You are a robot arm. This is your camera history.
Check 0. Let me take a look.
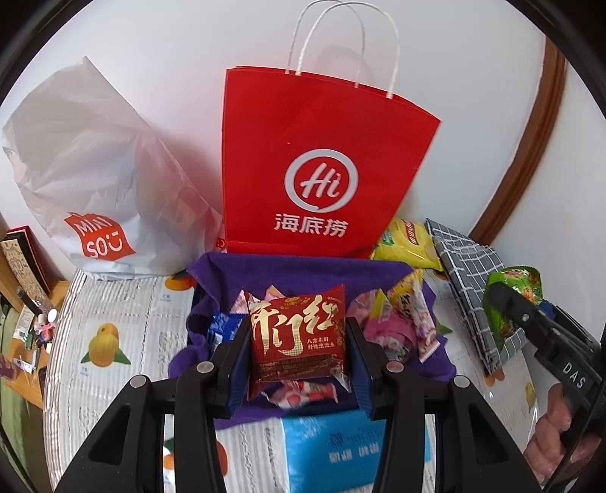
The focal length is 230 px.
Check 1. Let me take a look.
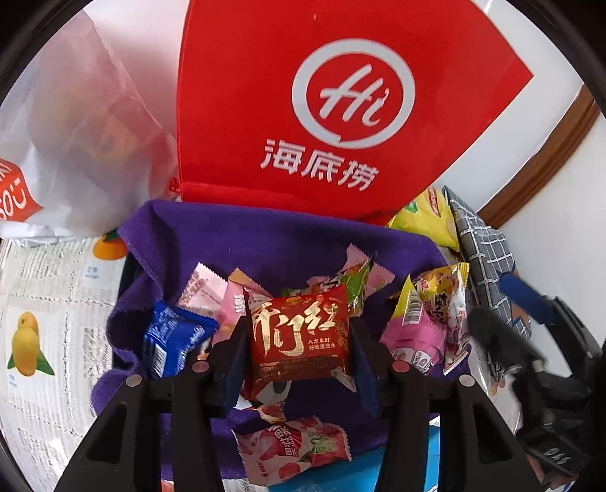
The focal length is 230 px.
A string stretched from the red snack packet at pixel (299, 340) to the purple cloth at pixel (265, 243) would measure 13.5 centimetres.
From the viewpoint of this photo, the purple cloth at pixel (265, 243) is 21.5 centimetres away.
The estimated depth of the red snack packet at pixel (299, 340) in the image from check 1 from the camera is 9.5 centimetres.
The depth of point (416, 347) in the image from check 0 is 26.1 centimetres.
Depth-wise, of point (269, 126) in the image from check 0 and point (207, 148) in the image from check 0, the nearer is point (269, 126) in the image from check 0.
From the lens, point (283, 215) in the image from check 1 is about 20.5 centimetres away.
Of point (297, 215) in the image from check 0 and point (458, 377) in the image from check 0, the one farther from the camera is point (297, 215) in the image from check 0.
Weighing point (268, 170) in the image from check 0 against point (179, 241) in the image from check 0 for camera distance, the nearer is point (268, 170) in the image from check 0.
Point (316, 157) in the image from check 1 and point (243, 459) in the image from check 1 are 21.1 centimetres apart.
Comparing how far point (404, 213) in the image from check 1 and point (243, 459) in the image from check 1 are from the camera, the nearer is point (243, 459) in the image from check 1.
